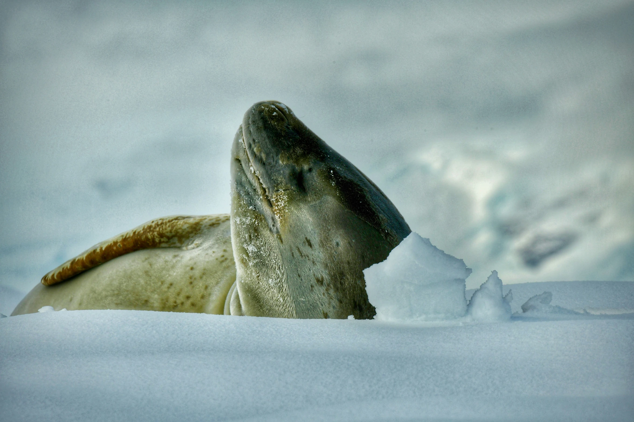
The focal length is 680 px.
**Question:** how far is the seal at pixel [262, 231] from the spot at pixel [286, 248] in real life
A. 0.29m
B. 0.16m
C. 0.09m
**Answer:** C

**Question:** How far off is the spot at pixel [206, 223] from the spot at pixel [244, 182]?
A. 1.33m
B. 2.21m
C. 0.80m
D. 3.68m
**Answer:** C

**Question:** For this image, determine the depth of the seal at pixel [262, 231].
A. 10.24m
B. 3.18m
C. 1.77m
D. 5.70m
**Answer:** C

